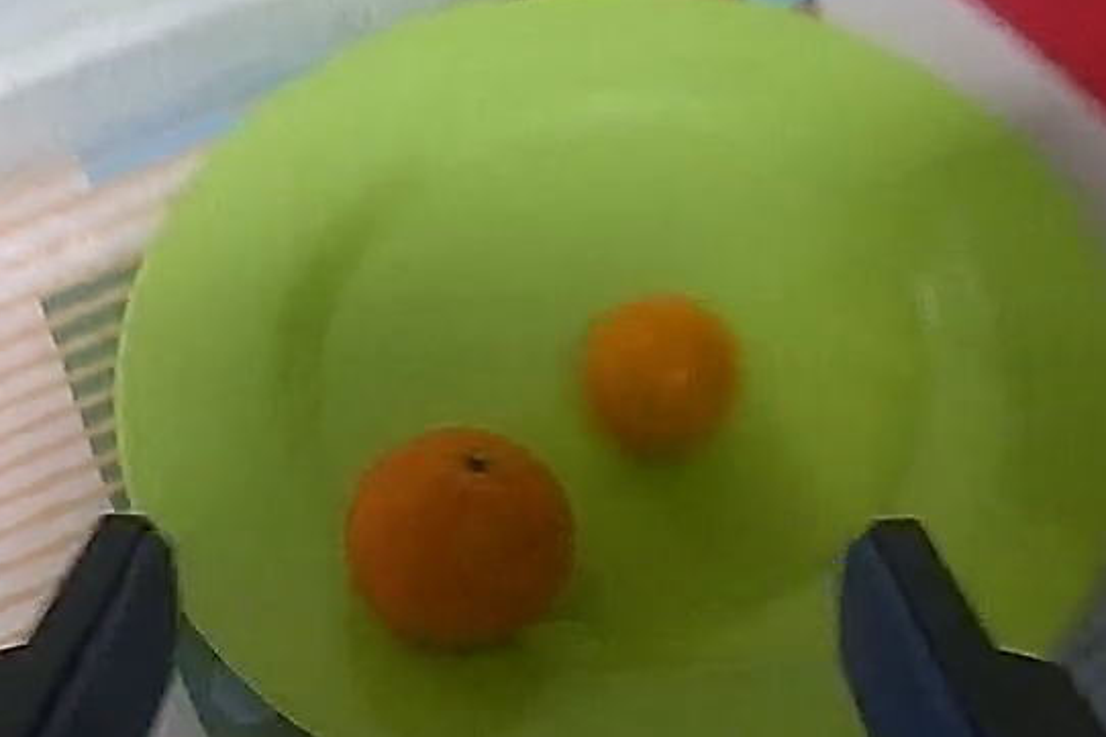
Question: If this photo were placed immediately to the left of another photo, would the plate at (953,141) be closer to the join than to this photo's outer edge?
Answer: Yes.

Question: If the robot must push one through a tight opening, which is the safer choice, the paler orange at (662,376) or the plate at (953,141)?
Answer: The paler orange.

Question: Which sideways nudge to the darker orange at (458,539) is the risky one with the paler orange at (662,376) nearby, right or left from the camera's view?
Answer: Right.

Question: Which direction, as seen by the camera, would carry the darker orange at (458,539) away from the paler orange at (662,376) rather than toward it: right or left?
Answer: Left.

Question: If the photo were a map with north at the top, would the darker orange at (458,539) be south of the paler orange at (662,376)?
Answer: Yes.

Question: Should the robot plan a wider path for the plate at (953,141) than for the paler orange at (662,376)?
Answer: Yes.

